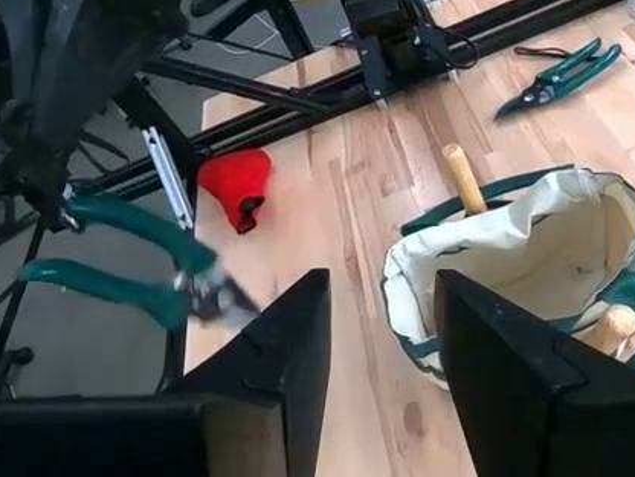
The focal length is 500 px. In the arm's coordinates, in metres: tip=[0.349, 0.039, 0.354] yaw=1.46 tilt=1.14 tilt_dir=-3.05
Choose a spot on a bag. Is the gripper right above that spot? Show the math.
Bag: at (567, 248)
Where the gripper would land: below the picture
Gap right in the picture ≈ 0.063 m
Gap up in the picture ≈ 0.184 m
Picture right, in the arm's axes = (cos(yaw), sin(yaw)) = (cos(1.46), sin(1.46)) = (0.111, 0.994)
Picture up, in the arm's axes = (-sin(yaw), cos(yaw)) = (-0.994, 0.111)
Move = gap right × picture right + gap up × picture up = 0.063 × (0.111, 0.994) + 0.184 × (-0.994, 0.111) = (-0.176, 0.083) m
Target = tip + move = (0.349, 0.039) + (-0.176, 0.083) = (0.173, 0.122) m
Length of the move = √((-0.176)² + 0.083²) = 0.195 m
Lined up (within 0.02 m)? 0.195 ≥ 0.02, so no
